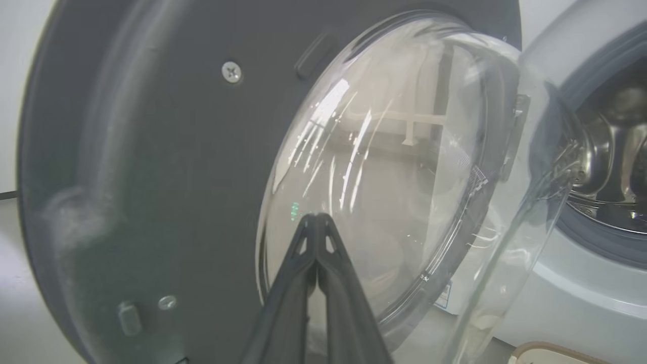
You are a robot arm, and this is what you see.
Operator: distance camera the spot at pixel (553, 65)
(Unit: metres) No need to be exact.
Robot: Close to 0.27 m.
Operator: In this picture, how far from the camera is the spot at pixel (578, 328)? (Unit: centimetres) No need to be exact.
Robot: It's about 39 cm away.
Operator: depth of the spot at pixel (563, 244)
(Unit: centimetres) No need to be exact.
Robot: Depth: 37 cm.
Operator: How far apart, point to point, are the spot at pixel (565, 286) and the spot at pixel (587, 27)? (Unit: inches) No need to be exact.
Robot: Just about 15 in.
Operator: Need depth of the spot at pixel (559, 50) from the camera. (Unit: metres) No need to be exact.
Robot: 0.27 m.
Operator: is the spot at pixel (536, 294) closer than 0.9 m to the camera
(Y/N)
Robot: Y
